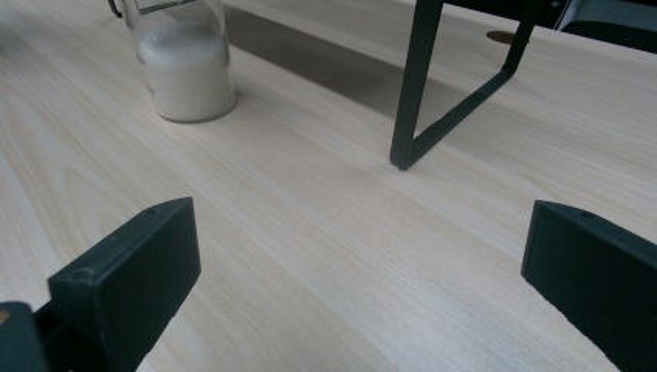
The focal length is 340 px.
From the viewpoint of this photo, the spot at pixel (526,180) is 0.242 m away.
Taking the spot at pixel (371,231) as the reference, the jar located at (186,70) is farther away by 0.063 m.
The spot at pixel (326,357) is at a depth of 0.151 m.
The distance of the spot at pixel (493,213) from the jar located at (186,70) is about 0.249 m.
The spot at pixel (526,180) and the spot at pixel (337,326) are 0.177 m apart.
Looking through the camera, the spot at pixel (337,326) is about 0.158 m away.
From the viewpoint of this photo, the spot at pixel (327,244) is 0.194 m away.
Seen from the camera, the spot at pixel (493,213) lies at a depth of 0.222 m.
